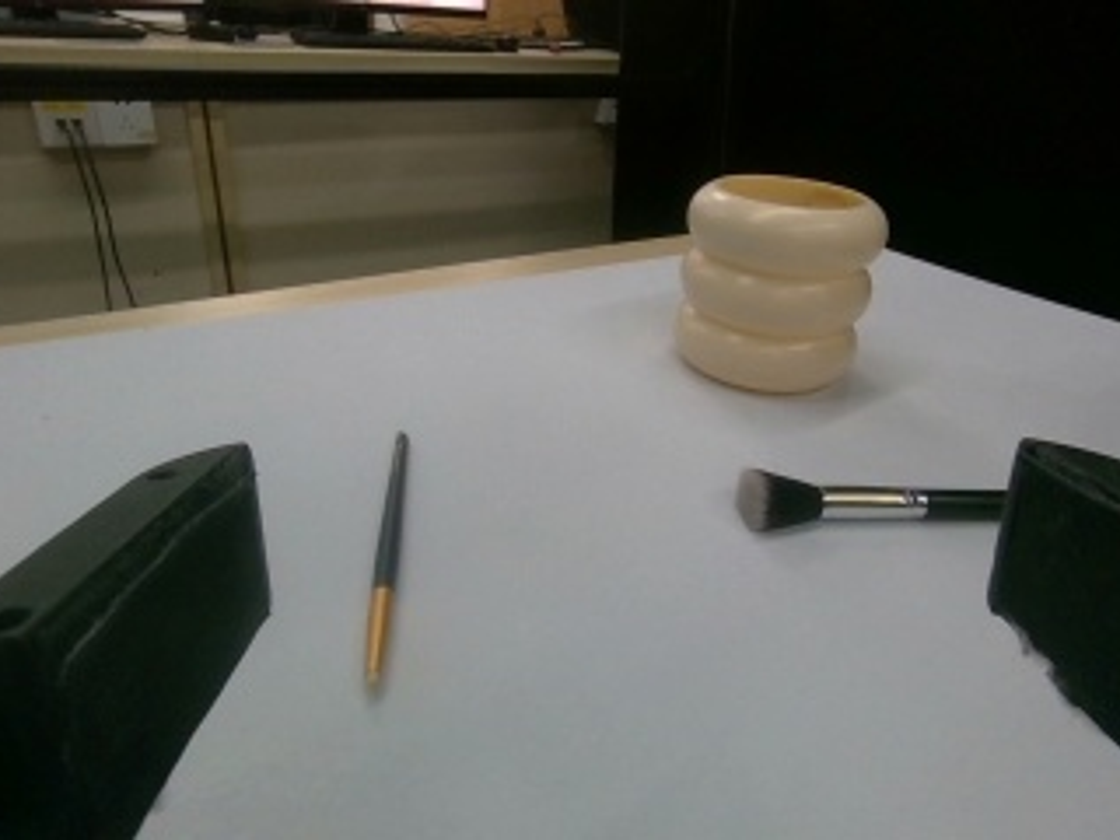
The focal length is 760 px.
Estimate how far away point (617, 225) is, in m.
1.57
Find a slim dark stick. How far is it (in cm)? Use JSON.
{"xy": [386, 558], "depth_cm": 26.0}
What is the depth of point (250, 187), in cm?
146.8
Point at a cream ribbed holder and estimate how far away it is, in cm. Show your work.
Pixel: (789, 236)
Endpoints: (682, 273), (870, 295)
Span in pixels = √((870 - 682)² + (295 - 273)²) = 189 px
True span ≈ 9.6 cm
Depth = focal length × true span / span in pixels = 760 × 9.6 / 189 = 38.6 cm
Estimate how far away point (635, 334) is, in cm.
47.0
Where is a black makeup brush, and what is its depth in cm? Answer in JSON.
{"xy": [778, 502], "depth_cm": 29.3}
